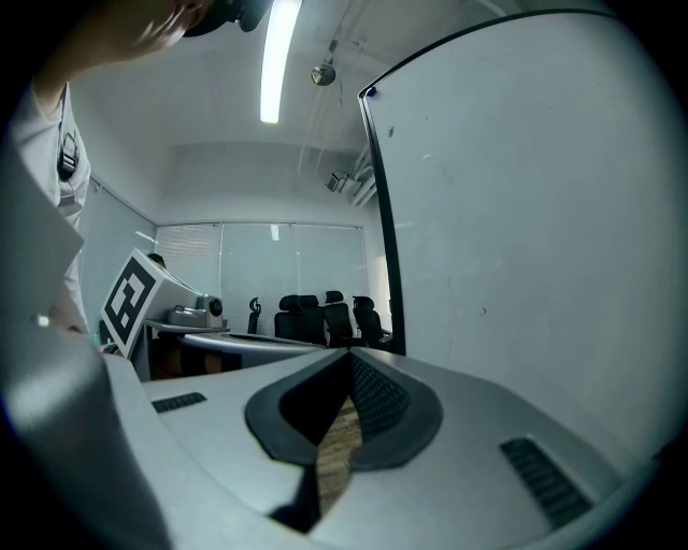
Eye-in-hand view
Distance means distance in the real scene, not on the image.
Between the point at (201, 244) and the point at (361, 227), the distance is nine feet.
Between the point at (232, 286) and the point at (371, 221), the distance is eight feet.
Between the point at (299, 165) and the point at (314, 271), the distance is five feet.
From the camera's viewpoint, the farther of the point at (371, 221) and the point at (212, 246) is the point at (371, 221).
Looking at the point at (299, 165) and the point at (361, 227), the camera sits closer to the point at (299, 165).
